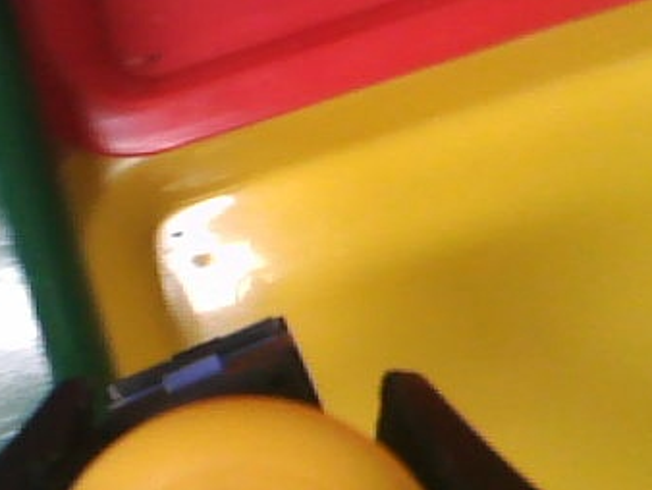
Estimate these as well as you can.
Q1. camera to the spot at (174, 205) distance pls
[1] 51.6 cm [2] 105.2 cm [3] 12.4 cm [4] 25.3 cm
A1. 4

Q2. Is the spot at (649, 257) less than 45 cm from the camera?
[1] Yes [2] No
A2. 1

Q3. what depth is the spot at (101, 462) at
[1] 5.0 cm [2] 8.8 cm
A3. 2

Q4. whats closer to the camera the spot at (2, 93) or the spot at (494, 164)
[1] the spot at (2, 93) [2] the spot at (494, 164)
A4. 1

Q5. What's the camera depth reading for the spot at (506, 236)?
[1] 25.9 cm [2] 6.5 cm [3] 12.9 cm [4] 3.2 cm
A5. 1

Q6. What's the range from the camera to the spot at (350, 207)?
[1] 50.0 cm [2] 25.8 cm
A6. 2

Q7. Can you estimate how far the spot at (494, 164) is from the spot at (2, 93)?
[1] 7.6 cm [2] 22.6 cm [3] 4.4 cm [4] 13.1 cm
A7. 4

